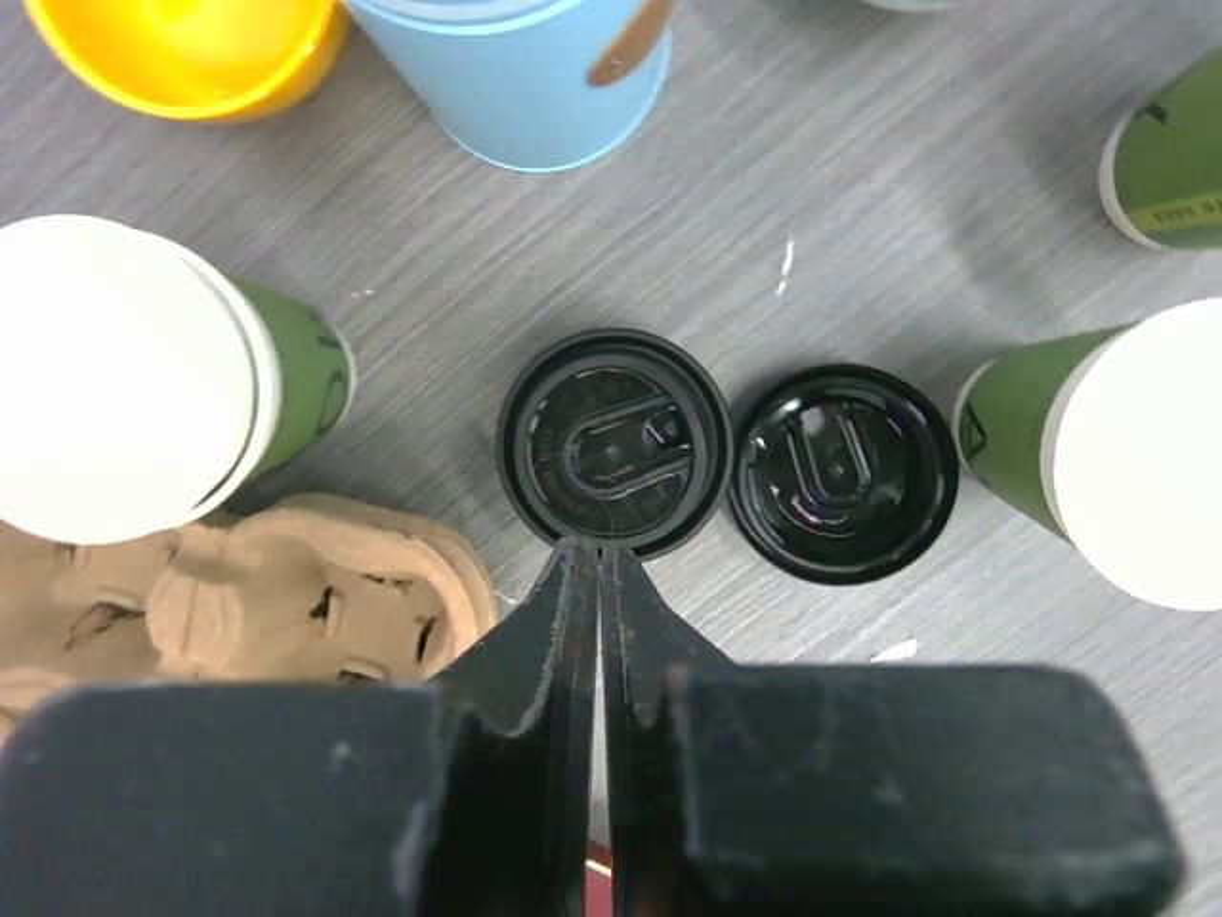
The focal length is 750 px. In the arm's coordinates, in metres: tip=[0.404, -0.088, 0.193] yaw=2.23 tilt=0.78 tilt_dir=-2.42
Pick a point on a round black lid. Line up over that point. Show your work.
Round black lid: at (617, 434)
Spot straight below the gripper: (621, 473)
Offset right in the image ≈ -0.001 m
Offset up in the image ≈ 0.015 m
Image right, in the arm's axes = (cos(yaw), sin(yaw)) = (cos(2.23), sin(2.23)) = (-0.612, 0.790)
Image up, in the arm's axes = (-sin(yaw), cos(yaw)) = (-0.790, -0.612)
Move = offset right · image right + offset up · image up = -0.001 · (-0.612, 0.790) + 0.015 · (-0.790, -0.612) = (-0.011, -0.010) m
Target = tip + move = (0.404, -0.088) + (-0.011, -0.010) = (0.393, -0.098) m
Length of the move = √((-0.011)² + (-0.010)²) = 0.015 m
Lined up before the move (within 0.02 m)? 0.015 < 0.02, so yes
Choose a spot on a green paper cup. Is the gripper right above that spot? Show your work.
Green paper cup: at (1159, 172)
Spot straight below the gripper: (621, 473)
Offset right in the image ≈ 0.190 m
Offset up in the image ≈ 0.108 m
Image right, in the arm's axes = (cos(yaw), sin(yaw)) = (cos(2.23), sin(2.23)) = (-0.612, 0.790)
Image up, in the arm's axes = (-sin(yaw), cos(yaw)) = (-0.790, -0.612)
Move = offset right · image right + offset up · image up = 0.190 · (-0.612, 0.790) + 0.108 · (-0.790, -0.612) = (-0.202, 0.084) m
Target = tip + move = (0.404, -0.088) + (-0.202, 0.084) = (0.202, -0.004) m
Length of the move = √((-0.202)² + 0.084²) = 0.219 m
Lined up (within 0.02 m)? 0.219 ≥ 0.02, so no
